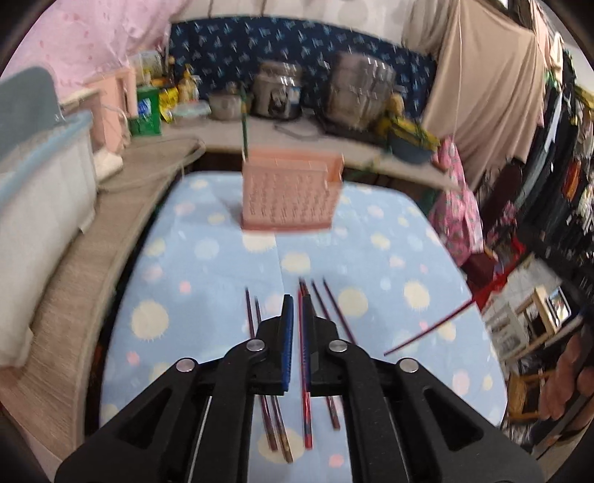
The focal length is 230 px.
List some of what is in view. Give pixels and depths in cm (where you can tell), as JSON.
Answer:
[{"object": "pink perforated utensil holder", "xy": [288, 193], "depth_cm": 39.2}, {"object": "dotted blue table", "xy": [408, 260], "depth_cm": 45.1}, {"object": "red chopstick", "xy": [304, 391]}]

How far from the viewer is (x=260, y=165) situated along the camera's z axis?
0.344 metres

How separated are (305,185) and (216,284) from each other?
0.221 meters

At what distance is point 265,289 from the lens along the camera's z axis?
1.148 feet

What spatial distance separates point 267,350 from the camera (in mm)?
75

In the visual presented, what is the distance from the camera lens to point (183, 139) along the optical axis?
1.873 ft

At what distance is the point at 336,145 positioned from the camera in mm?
796

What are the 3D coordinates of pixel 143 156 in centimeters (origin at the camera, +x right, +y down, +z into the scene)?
(-40.6, -22.2, 47.1)

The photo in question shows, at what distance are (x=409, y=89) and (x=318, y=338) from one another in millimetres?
1360

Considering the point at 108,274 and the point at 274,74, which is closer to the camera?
the point at 108,274

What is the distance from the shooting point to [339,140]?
84.7 cm

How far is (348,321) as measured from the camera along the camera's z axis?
332mm

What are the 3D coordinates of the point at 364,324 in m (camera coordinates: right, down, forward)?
(0.104, 0.131, 0.332)

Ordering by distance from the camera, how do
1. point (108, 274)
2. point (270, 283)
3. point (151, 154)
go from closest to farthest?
point (108, 274)
point (270, 283)
point (151, 154)

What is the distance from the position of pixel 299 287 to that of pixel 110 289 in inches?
11.54

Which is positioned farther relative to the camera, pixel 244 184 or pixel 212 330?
pixel 244 184

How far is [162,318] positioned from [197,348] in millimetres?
71

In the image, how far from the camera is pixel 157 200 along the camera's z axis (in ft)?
1.260
